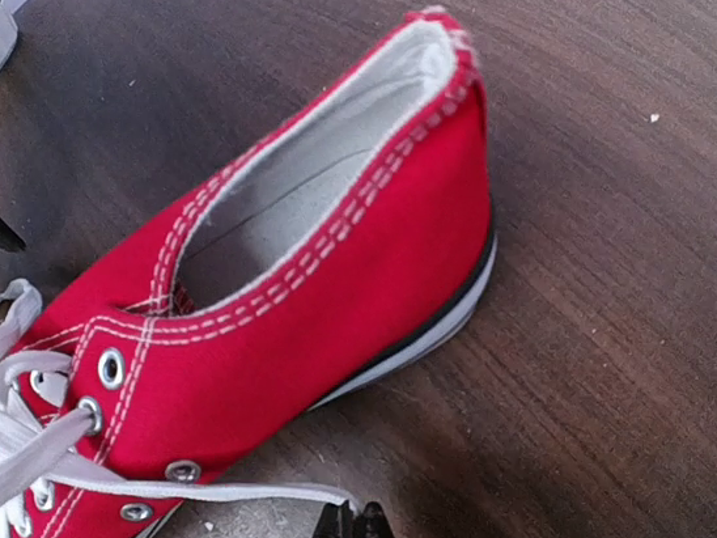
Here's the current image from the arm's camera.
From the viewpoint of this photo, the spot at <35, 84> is 10 inches away.
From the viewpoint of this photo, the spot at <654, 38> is 6 inches away.
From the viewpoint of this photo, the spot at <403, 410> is 5 inches away.
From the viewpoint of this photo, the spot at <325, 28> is 7 inches away.
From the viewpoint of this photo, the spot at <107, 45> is 9 inches away.
